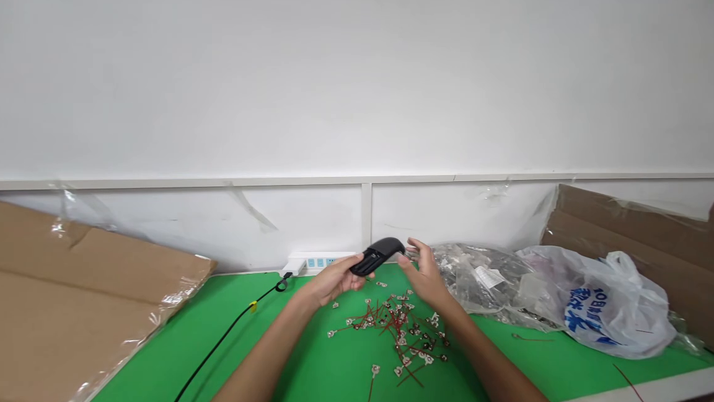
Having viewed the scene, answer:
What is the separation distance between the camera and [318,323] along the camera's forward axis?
0.391 m

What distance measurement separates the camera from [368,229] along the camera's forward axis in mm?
543

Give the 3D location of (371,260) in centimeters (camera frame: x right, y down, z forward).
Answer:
(3.2, 16.1, 39.3)

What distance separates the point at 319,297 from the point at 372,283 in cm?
19.5

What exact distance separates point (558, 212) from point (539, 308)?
1.306ft

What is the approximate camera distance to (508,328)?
34.0 centimetres

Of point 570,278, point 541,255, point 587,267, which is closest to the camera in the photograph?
point 587,267

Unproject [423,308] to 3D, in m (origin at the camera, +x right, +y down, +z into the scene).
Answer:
(0.148, 0.314, 0.407)

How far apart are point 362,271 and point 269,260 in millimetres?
351

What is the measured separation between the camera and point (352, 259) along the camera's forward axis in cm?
37.3

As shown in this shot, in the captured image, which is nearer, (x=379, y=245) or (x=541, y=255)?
(x=379, y=245)

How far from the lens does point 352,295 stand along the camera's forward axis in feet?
1.493

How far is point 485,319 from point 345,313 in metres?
0.289

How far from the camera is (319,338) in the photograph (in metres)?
0.362

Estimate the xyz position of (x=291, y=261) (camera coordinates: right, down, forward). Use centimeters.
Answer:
(-16.7, 21.0, 53.6)

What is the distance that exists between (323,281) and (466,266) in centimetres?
34.5

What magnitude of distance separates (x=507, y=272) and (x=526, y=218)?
0.919 feet

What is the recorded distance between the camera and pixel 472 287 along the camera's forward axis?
40.2cm

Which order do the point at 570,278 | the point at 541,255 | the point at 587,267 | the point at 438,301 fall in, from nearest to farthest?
1. the point at 438,301
2. the point at 587,267
3. the point at 570,278
4. the point at 541,255

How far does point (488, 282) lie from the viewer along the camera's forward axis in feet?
1.331

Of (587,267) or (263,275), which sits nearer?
(587,267)

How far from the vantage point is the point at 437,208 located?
0.545 metres

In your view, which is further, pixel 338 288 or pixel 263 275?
pixel 263 275
